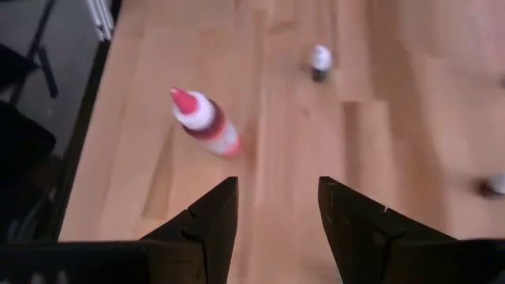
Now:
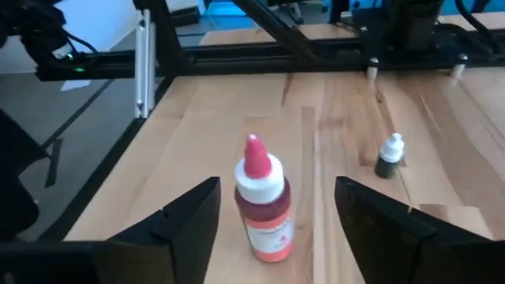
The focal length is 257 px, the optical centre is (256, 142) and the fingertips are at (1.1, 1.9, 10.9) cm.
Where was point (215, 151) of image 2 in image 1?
[178, 68]
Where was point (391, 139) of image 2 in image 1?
[318, 51]
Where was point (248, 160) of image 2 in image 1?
[180, 104]
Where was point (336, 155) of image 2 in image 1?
[281, 61]
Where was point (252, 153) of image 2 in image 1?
[181, 99]
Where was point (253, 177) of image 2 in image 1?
[188, 114]
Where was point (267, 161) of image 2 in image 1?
[194, 101]
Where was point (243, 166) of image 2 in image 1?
[178, 109]
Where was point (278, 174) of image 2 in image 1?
[206, 107]
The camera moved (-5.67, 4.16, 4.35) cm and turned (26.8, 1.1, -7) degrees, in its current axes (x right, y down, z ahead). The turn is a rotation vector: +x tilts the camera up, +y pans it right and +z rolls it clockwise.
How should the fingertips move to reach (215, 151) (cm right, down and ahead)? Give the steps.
Same point in image 1: (178, 68)
Lens distortion: small
Corrected for the turn = (178, 68) rotated by (-26.8, -1.1, 7) degrees = (177, 181)
Parallax in x = 177 - 215 = -38 px
Pixels from centre = 177 - 256 = -79 px
Depth = (focal length * move right - pixels from centre * move ahead) / parallax = (257 * (-5.67) - (-79) * 4.35) / (-38) = (-1457.19 - (-343.65)) / (-38) = -1113.54 / (-38) = 29.3 cm
Right of the camera = (x - centre x) * depth / focal length = (215 - 256) * 29.3 / 257 = -4.7 cm
Down from the camera = (y - centre y) * depth / focal length = (151 - 142) * 29.3 / 257 = 1.0 cm
Offset = (right, down, depth) - fingertips = (-4.7, 1.0, 29.3) - (1.1, 1.9, 10.9) = (-5.8, -0.9, 18.4) cm
If I closed now, would that point be between the fingertips? no
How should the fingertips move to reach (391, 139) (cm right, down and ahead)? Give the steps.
Same point in image 1: (318, 51)
Lens distortion: small
Corrected for the turn = (318, 51) rotated by (-26.8, -1.1, 7) degrees = (313, 182)
Parallax in x = 313 - 391 = -78 px
Pixels from centre = 313 - 256 = 57 px
Depth = (focal length * move right - pixels from centre * move ahead) / parallax = (257 * (-5.67) - 57 * 4.35) / (-78) = (-1457.19 - 247.95) / (-78) = -1705.14 / (-78) = 21.9 cm
Right of the camera ~ 11.7 cm
Down from the camera ~ -0.3 cm
Offset = (right, down, depth) - fingertips = (11.7, -0.3, 21.9) - (1.1, 1.9, 10.9) = (10.6, -2.2, 11.0) cm
If I closed now, would that point be between the fingertips? no
